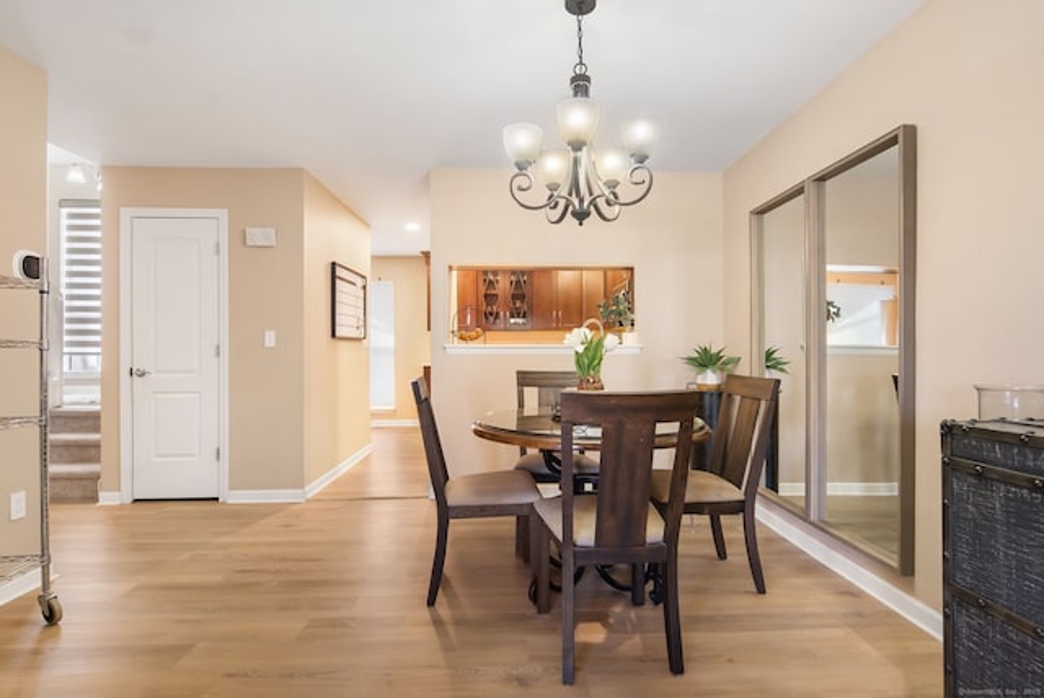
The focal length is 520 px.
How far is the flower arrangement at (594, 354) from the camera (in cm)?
251.0
